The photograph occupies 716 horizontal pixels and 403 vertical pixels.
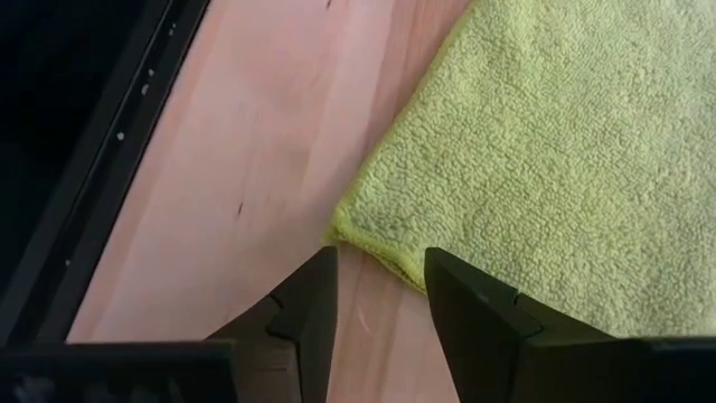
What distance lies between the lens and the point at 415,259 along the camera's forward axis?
125 millimetres

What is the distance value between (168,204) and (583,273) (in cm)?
15.3

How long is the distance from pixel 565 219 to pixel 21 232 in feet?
0.611

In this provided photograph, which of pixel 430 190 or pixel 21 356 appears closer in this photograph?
pixel 21 356

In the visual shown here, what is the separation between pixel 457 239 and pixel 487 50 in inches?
3.30

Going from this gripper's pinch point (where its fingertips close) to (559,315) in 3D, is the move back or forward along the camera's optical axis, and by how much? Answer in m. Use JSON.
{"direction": "back", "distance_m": 0.043}

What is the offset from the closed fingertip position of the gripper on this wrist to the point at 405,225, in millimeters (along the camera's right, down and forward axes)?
(7, -9, 20)

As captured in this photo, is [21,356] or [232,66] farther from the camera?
[232,66]

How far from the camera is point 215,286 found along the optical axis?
0.372 feet

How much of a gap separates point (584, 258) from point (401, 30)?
118mm

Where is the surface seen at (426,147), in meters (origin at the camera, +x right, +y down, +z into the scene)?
(0.027, -0.020, 0.139)

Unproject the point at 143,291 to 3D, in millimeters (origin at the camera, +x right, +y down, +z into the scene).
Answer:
(-64, 28, 109)

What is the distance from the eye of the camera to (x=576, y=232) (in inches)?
5.66

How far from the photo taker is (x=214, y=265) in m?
0.115

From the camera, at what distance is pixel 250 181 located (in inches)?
4.87

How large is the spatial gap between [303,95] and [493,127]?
0.077m

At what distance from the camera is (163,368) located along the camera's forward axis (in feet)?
0.116

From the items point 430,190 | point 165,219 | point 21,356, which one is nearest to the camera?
point 21,356

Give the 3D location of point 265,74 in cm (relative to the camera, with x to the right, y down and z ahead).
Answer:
(-3.3, -4.6, 13.5)

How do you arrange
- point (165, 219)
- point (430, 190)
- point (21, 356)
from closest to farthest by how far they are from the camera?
1. point (21, 356)
2. point (165, 219)
3. point (430, 190)

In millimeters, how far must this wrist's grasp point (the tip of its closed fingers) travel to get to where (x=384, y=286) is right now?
18

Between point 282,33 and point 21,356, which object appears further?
point 282,33

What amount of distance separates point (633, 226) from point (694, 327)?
4.3cm

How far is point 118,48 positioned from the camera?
0.126 meters

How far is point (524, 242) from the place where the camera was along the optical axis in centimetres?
13.8

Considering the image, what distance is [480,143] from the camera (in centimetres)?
14.4

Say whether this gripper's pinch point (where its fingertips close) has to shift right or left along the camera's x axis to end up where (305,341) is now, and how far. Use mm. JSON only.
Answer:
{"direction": "left", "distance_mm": 19}
